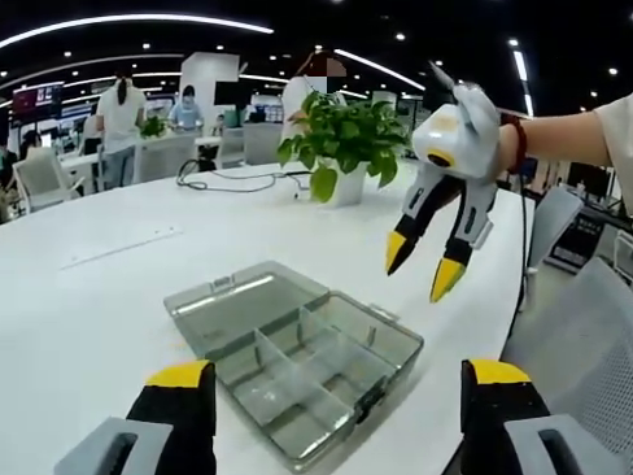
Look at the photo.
- What's the range from the camera to point <257, 77>?
- 5185 millimeters
- Is point <510, 322> set back farther from the camera than point <258, 169>?
- no
- What distance separates point <388, 57> from the camera?
- 4508 millimeters
- How far is point <300, 301> away from point <388, 57>?
- 5781 millimeters
